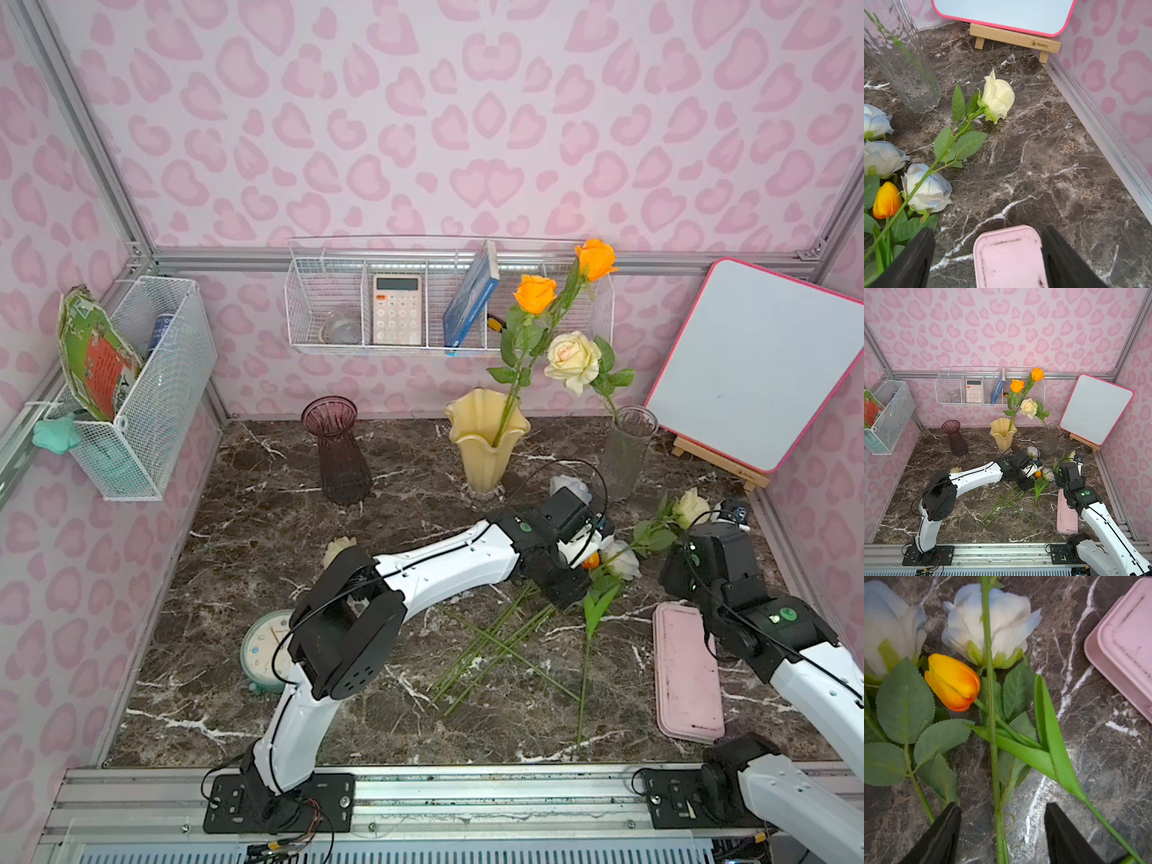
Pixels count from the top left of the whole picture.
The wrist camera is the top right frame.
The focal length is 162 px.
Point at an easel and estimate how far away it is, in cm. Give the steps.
Location: (1015, 37)
Edges: (969, 33), (1056, 53)
Size in pixels = sqrt((1056 - 969)**2 + (53 - 33)**2) = 89 px
Real size ~ 19.0 cm
Distance = focal length * real size / size in pixels = 162 * 19.0 / 89 = 34.6 cm
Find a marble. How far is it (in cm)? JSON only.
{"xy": [1042, 174], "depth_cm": 27.3}
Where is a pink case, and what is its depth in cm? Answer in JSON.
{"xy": [1008, 257], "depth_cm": 20.3}
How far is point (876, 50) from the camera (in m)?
0.208
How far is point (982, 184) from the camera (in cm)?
27.0
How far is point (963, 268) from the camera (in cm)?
22.6
